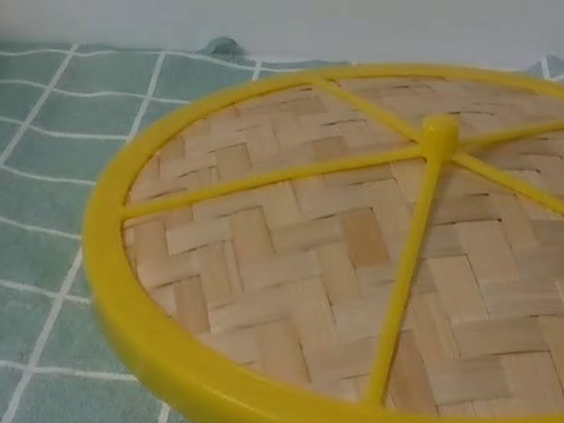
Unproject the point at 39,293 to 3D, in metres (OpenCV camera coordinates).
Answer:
(-0.088, 0.030, 0.411)

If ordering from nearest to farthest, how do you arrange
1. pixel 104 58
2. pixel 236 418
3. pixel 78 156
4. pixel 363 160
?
pixel 236 418 < pixel 363 160 < pixel 78 156 < pixel 104 58

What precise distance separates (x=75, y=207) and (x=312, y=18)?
178 millimetres

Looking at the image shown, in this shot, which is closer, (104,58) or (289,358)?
(289,358)

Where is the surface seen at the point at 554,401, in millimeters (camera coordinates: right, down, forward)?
(81, 57, 338)

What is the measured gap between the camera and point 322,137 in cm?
45.1

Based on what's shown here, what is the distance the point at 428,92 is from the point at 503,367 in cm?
17.1

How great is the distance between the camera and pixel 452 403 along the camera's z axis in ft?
1.105

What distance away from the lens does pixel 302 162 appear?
43.5 cm

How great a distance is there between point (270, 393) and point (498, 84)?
0.705 ft

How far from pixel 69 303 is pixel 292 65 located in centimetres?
21.3

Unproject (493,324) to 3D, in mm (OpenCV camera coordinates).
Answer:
(67, 36, 359)

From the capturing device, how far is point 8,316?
15.70 inches

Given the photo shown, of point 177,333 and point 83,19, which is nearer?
point 177,333

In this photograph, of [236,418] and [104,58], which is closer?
[236,418]

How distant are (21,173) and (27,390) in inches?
5.41

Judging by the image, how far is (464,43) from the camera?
57.3 cm

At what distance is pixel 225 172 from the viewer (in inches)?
17.25

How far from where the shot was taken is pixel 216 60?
22.52 inches

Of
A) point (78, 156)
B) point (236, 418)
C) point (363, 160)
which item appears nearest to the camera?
point (236, 418)

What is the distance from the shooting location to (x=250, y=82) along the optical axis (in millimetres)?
507

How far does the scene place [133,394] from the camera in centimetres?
36.5

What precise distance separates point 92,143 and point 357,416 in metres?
0.219
